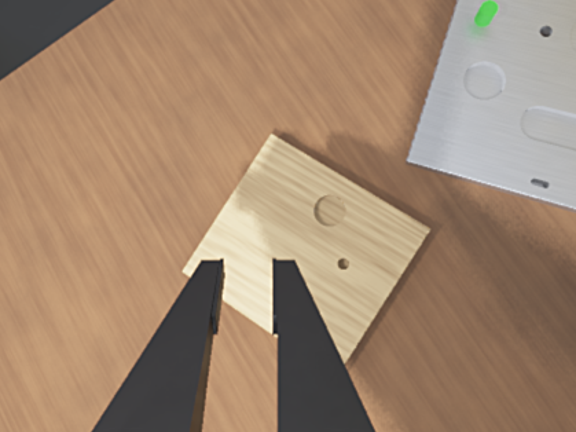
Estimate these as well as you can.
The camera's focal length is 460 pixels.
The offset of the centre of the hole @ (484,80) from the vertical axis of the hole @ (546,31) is 5.2 centimeters.
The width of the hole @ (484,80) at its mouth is 2.7 centimeters.
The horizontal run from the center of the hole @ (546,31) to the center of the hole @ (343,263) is 20.7 centimeters.
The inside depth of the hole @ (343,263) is 0.8 centimeters.
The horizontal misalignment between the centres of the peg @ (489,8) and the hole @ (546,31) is 4.1 centimeters.
